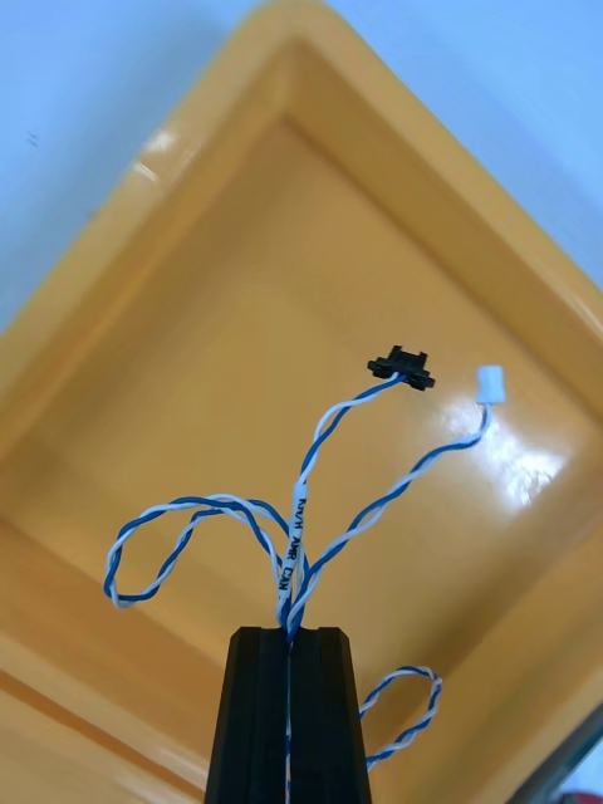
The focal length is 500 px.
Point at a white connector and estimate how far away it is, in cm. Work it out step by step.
Pixel: (490, 383)
Endpoints: (491, 366), (491, 403)
Size in the image = 403 − 366 = 37 px
Real size ≈ 2.2 cm
Distance from the camera = focal length × real size ÷ size in the image = 500 × 2.2 ÷ 37 = 29.7 cm
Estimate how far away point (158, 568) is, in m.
0.290
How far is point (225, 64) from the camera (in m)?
0.193
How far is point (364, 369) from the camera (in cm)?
28.1
